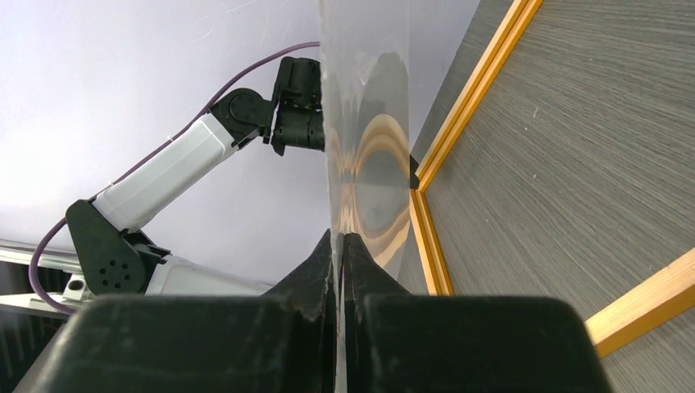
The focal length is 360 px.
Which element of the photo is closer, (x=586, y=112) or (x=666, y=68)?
(x=666, y=68)

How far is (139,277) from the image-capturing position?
415 millimetres

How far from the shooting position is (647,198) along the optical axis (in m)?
0.227

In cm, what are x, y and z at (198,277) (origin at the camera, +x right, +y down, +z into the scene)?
(-19.2, 10.1, 44.9)

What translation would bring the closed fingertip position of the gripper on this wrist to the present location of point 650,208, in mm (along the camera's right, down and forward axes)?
(196, -10, 75)

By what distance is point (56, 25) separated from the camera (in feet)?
1.786

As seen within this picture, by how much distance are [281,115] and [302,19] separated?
0.190 meters

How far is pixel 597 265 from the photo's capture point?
250mm

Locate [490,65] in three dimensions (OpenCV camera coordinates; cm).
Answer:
(17.2, -16.1, 43.0)

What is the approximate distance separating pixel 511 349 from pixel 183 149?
18.51 inches

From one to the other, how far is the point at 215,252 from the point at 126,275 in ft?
1.309

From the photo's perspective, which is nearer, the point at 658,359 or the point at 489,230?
the point at 658,359

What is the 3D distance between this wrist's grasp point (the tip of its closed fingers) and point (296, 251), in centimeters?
69.4

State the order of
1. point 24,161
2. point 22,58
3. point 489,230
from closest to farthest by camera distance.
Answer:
point 489,230 < point 22,58 < point 24,161

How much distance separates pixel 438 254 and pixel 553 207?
17.3 cm

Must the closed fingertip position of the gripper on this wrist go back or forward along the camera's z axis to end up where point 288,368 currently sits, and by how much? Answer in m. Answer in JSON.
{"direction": "back", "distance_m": 0.114}

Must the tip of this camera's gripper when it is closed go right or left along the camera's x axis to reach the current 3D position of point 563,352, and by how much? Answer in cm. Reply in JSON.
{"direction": "right", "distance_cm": 2.2}

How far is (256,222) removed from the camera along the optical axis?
2.538 feet

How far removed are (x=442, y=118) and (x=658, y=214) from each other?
350 mm

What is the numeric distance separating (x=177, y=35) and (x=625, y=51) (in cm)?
58.8

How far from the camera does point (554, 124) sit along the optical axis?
319 mm

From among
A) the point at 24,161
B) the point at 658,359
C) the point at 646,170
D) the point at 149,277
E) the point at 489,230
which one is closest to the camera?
the point at 658,359

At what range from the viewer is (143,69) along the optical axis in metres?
0.587

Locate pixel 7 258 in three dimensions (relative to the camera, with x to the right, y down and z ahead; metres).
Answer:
(-0.725, 0.128, 0.745)

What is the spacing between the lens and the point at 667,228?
0.697ft

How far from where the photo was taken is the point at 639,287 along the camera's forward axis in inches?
7.92

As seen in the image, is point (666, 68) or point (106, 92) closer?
point (666, 68)
